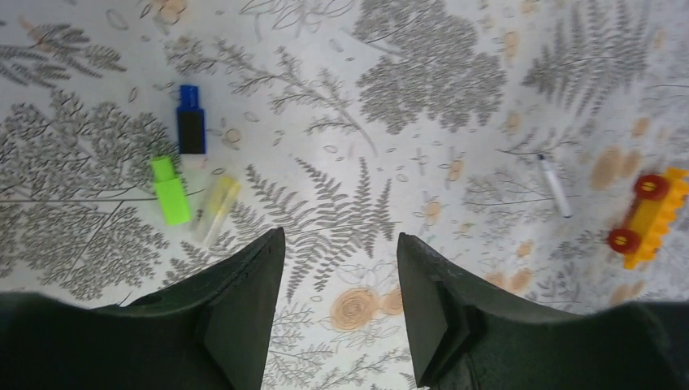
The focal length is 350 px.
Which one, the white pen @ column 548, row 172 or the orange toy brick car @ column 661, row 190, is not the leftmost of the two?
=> The orange toy brick car
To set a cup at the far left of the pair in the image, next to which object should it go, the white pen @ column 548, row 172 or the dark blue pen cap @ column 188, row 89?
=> The dark blue pen cap
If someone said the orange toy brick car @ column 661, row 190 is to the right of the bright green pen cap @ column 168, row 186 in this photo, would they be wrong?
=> No
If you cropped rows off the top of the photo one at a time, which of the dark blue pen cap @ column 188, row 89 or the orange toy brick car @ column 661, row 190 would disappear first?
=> The dark blue pen cap
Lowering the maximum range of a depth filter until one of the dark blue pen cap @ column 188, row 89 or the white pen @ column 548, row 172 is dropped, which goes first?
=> The white pen
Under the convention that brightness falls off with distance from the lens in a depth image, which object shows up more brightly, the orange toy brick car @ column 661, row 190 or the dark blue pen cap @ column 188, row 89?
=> The dark blue pen cap
